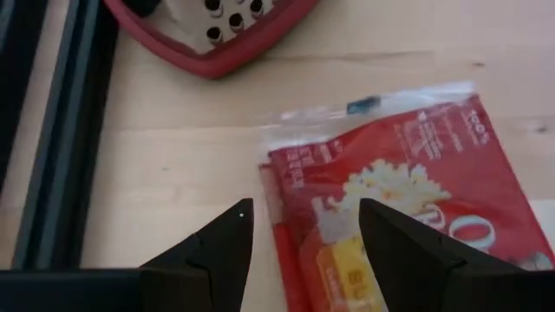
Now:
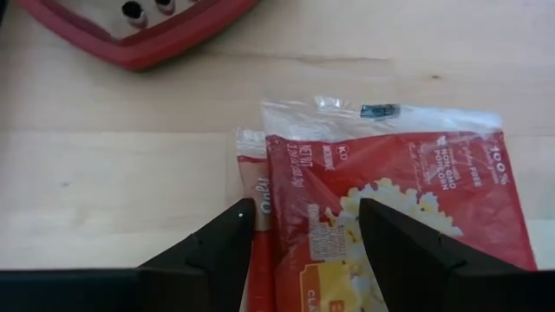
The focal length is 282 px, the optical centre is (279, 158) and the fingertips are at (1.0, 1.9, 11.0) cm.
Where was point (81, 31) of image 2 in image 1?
[172, 50]
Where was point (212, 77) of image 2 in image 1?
[273, 79]
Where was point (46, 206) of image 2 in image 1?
[153, 185]
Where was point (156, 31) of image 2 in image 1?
[228, 46]
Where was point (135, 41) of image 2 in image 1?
[213, 55]
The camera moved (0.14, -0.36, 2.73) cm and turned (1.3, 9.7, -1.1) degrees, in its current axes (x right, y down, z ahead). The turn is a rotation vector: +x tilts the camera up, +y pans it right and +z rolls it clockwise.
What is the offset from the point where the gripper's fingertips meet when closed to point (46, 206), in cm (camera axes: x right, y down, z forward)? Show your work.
Same point in image 1: (153, 185)
Lens distortion: small
With the camera's turn undone = (153, 185) rotated by (-1.3, -9.7, 1.1) degrees = (89, 191)
Disparity in x = 89 − 46 = 43 px
Pixels from centre = 89 − 279 = -190 px
Depth = (focal length × move right − pixels from centre × move ahead) ÷ disparity = (282 × 0.14 − (-190) × 2.73) ÷ 43 = (39.48 − (-518.7)) ÷ 43 = 558.18 ÷ 43 = 13.0 cm
Right of the camera ≈ -10.9 cm
Down from the camera ≈ 2.3 cm
From the fingertips = (right, down, depth) − fingertips = (-10.9, 2.3, 13.0) − (1.0, 1.9, 11.0) = (-11.9, 0.4, 2.0) cm
Between the fingers? no
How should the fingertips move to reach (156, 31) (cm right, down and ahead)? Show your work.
Same point in image 1: (228, 46)
Lens distortion: small
With the camera's turn undone = (228, 46) rotated by (-1.3, -9.7, 1.1) degrees = (180, 47)
Disparity in x = 180 − 156 = 24 px
Pixels from centre = 180 − 279 = -99 px
Depth = (focal length × move right − pixels from centre × move ahead) ÷ disparity = (282 × 0.14 − (-99) × 2.73) ÷ 24 = (39.48 − (-270.27)) ÷ 24 = 309.75 ÷ 24 = 12.9 cm
Right of the camera = (x − centre x) × depth ÷ focal length = (156 − 279) × 12.9 ÷ 282 = -5.6 cm
Down from the camera = (y − centre y) × depth ÷ focal length = (31 − 158) × 12.9 ÷ 282 = -5.8 cm
From the fingertips = (right, down, depth) − fingertips = (-5.6, -5.8, 12.9) − (1.0, 1.9, 11.0) = (-6.6, -7.7, 1.9) cm
Between the fingers? no
